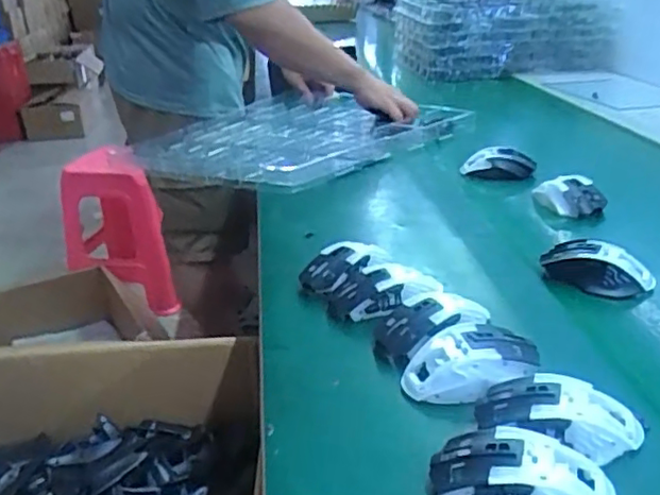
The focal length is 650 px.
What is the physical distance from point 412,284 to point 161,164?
2.409 feet

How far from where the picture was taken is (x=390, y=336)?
0.594 meters

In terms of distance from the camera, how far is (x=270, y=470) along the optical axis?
1.589 ft

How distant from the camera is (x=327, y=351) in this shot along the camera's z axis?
61.5 cm

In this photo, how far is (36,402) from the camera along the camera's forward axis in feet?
2.695

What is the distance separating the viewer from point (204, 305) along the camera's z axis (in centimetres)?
162.5

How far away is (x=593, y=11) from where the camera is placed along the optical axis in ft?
5.326

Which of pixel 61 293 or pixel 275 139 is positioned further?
pixel 61 293

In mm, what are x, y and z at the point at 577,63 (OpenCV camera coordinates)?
(664, -495, 1704)

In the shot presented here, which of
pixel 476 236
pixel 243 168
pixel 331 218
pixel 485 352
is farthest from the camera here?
pixel 243 168

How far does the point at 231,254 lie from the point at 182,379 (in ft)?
2.328

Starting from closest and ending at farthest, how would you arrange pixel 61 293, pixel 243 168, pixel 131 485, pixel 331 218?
pixel 131 485, pixel 331 218, pixel 243 168, pixel 61 293

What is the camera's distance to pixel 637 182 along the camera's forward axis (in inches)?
37.73

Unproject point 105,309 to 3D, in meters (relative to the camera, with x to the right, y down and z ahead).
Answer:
(-0.676, 0.188, 1.997)

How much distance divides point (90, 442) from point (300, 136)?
0.618 m

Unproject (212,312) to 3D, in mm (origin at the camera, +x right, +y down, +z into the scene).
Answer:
(-291, 162, 1623)

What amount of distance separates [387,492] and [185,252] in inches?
46.35

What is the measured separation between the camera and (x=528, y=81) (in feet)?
5.350

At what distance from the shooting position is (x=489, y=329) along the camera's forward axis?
1.810 ft

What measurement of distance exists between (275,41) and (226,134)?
22.5 centimetres

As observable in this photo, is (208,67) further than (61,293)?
No

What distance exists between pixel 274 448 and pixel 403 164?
65.8 cm

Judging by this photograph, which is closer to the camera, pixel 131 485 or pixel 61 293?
pixel 131 485
